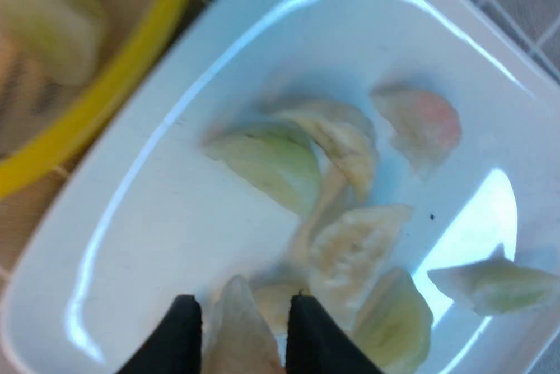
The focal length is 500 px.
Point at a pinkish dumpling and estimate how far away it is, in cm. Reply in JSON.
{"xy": [422, 115], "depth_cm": 22.7}
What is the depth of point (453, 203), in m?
0.245
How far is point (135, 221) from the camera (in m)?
0.217
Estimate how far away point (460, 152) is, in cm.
24.3
